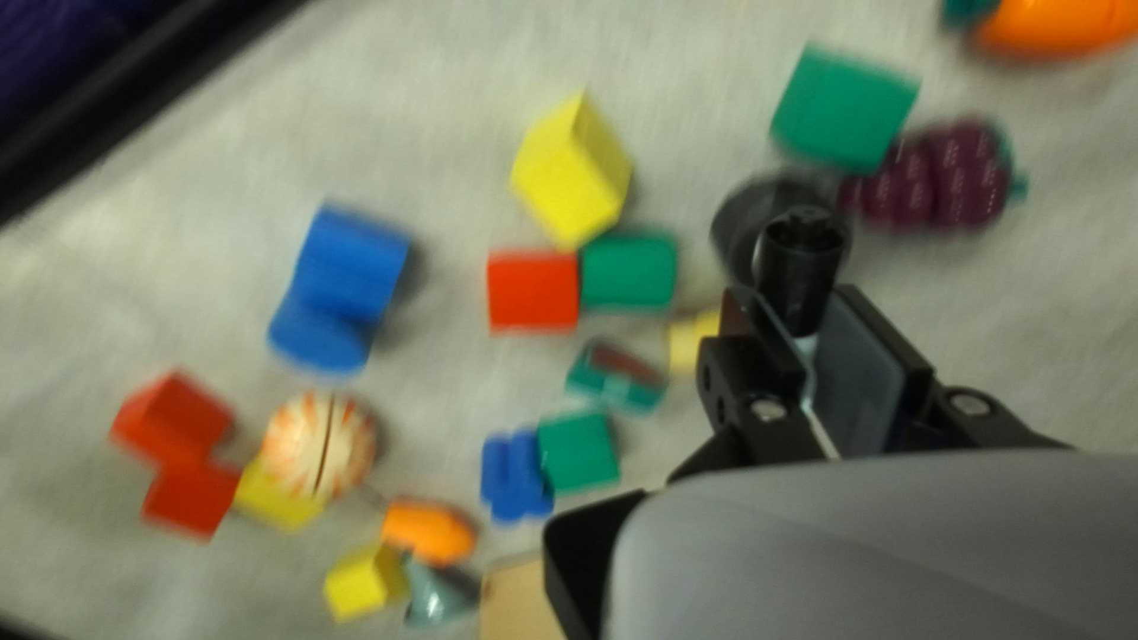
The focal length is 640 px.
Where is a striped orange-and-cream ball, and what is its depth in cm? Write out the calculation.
Position in the image: (319, 445)
Edge pixels: (264, 438), (375, 451)
Span in pixels = sqrt((375 - 264)**2 + (451 - 438)**2) = 112 px
True span ~ 5.3 cm
Depth = focal length * true span / span in pixels = 640 * 5.3 / 112 = 30.3 cm
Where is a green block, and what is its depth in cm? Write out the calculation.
Position in the image: (845, 107)
Edge pixels: (785, 89), (896, 136)
Span in pixels = sqrt((896 - 785)**2 + (136 - 89)**2) = 121 px
True span ~ 4.6 cm
Depth = focal length * true span / span in pixels = 640 * 4.6 / 121 = 24.3 cm
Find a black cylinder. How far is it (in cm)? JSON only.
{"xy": [804, 280], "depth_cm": 14.7}
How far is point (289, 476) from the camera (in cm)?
30.6
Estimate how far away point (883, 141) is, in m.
0.248
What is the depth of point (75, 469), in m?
0.374
